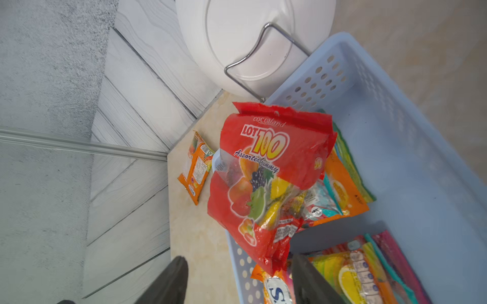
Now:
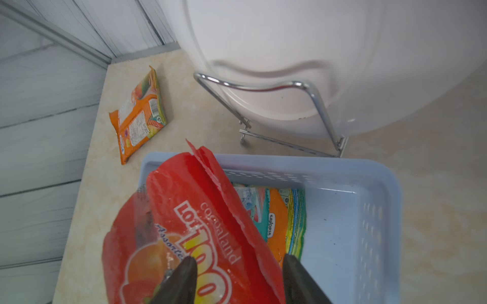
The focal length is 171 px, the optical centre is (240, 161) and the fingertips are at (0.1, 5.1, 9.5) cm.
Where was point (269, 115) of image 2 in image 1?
[268, 72]
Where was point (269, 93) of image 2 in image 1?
[259, 50]
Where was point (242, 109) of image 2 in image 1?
[253, 84]
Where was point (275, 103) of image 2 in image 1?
[267, 60]
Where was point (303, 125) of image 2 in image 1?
[290, 62]
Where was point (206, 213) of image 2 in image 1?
[258, 120]
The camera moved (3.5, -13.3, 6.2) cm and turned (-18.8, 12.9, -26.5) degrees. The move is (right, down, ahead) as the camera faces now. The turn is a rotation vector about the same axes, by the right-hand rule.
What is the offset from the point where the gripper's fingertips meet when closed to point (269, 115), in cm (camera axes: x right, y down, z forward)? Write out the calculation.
Same point in image 1: (268, 72)
Lens distortion: small
Without the rotation = (268, 72) rotated by (18.8, -12.9, 26.5) degrees = (291, 11)
Shift in y = 11 - 115 = -104 px
Pixels from centre = 11 - 161 = -150 px
Depth = (focal length · move down - pixels from centre · move ahead) / shift = (171 · (-13.3) - (-150) · 6.2) / (-104) = (-2274.3 - (-930)) / (-104) = -1344.3 / (-104) = 12.9 cm
Right of the camera ≈ 2.2 cm
Down from the camera ≈ -3.3 cm
From the fingertips = (right, down, depth) - fingertips = (2.2, -3.3, 12.9) - (0.1, 5.1, 9.5) = (2.1, -8.4, 3.4) cm
Between the fingers? no
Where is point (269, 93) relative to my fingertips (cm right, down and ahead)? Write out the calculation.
Same point in image 1: (259, 50)
Lens distortion: small, but non-square pixels can throw off triangulation
Estimated depth ≈ 11.2 cm
Right of the camera ≈ 1.9 cm
Down from the camera ≈ -4.2 cm
From the fingertips = (right, down, depth) - fingertips = (1.9, -4.2, 11.2) - (0.1, 5.1, 9.5) = (1.8, -9.3, 1.7) cm
Between the fingers? no
